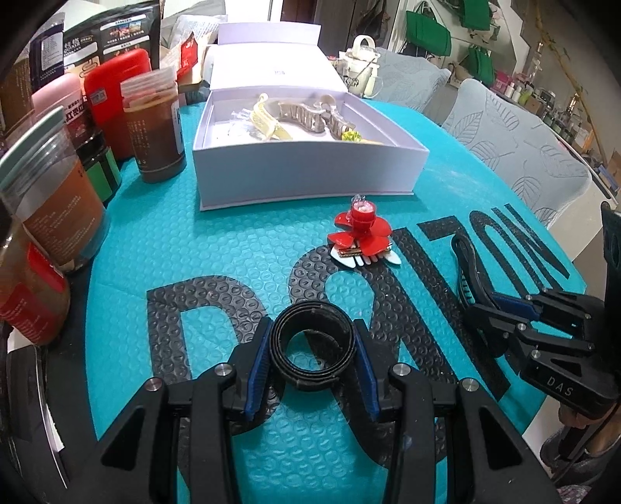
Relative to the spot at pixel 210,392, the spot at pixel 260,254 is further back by 0.105 meters.
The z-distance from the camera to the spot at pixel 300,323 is 0.115 meters.
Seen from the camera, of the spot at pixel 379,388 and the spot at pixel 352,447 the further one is the spot at pixel 352,447.
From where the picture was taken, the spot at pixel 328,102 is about 0.300 meters away.
